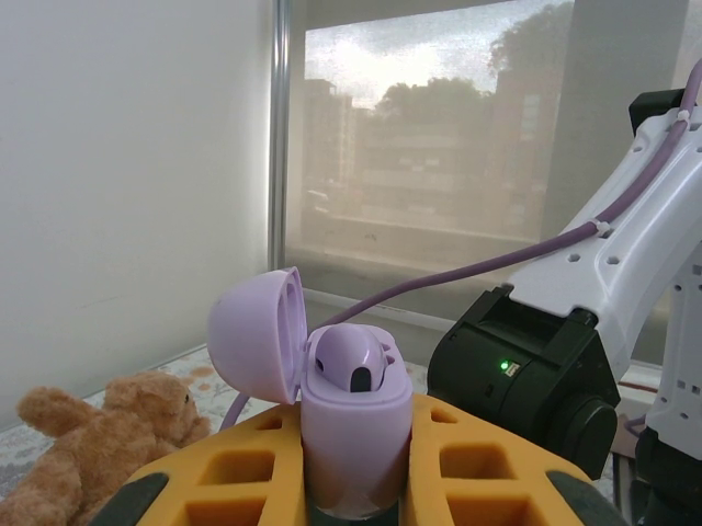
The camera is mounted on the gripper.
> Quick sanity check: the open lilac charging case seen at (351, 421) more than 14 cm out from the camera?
no
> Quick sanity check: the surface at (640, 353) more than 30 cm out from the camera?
yes
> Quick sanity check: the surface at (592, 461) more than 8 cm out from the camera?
yes
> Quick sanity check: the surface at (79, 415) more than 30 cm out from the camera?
yes
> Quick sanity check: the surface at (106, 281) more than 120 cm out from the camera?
no
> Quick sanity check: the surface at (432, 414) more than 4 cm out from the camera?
yes
